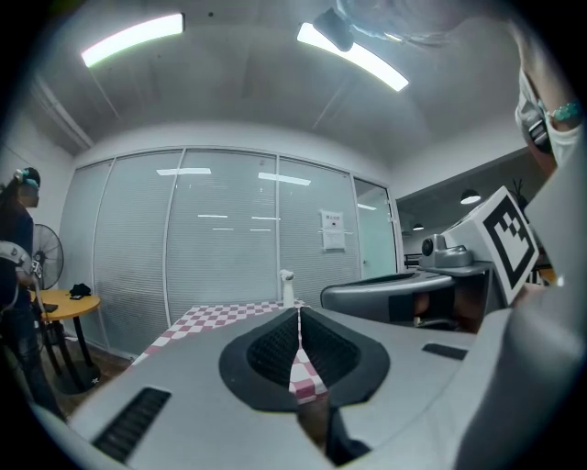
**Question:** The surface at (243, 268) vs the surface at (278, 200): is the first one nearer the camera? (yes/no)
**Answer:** yes

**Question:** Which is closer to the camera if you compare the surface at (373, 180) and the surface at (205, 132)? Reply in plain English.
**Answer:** The closer one is the surface at (205, 132).

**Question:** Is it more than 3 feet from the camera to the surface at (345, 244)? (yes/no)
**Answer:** yes

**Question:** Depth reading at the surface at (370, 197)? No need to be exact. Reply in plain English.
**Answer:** 7 feet, roughly.

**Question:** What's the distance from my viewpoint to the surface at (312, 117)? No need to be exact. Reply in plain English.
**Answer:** It's 6 feet away.

